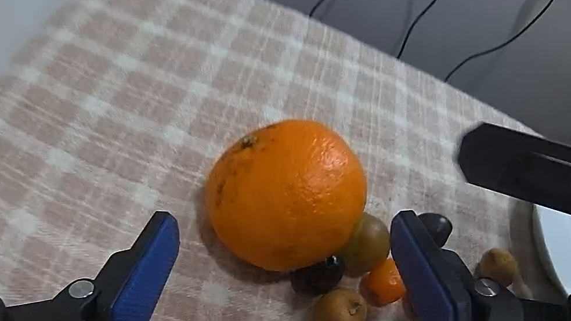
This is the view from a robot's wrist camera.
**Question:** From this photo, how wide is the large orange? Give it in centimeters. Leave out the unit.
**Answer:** 6.8

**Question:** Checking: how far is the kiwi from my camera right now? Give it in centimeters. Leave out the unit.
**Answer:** 16.8

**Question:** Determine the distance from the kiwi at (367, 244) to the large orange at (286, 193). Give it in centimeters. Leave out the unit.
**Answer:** 6.6

